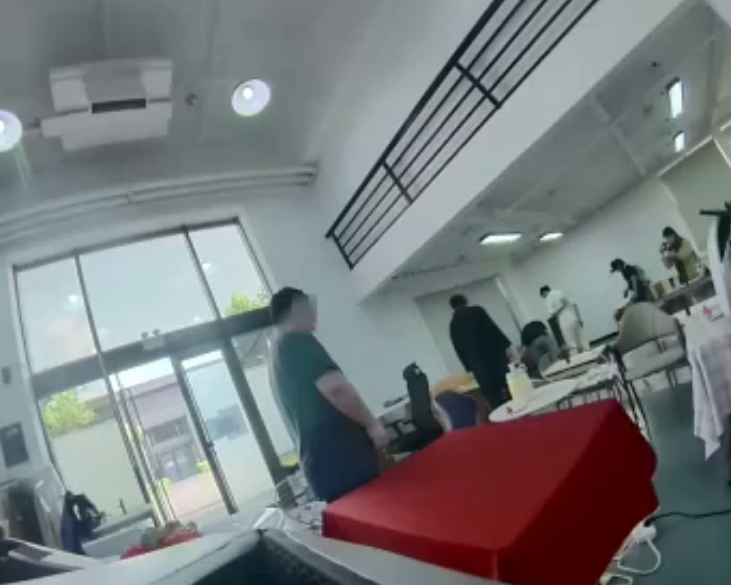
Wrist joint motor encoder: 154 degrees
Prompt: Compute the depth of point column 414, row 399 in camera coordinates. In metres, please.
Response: 3.26

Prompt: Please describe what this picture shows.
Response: The picture shows a tilted view of a bright, high-ceilinged room in which several people are standing or working among tables and chairs, with a red-covered table in the foreground.

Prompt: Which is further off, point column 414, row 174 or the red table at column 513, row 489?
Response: point column 414, row 174

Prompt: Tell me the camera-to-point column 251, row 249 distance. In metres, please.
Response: 4.79

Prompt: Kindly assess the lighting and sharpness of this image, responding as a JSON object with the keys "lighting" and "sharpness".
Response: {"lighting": "daylight from large windows, with ceiling lights also on", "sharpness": "somewhat soft, with limited fine detail"}

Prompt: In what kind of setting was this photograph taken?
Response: It was taken indoors, in a spacious white-walled room with tall windows and a railed upper level.

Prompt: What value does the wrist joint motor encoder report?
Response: 154 degrees

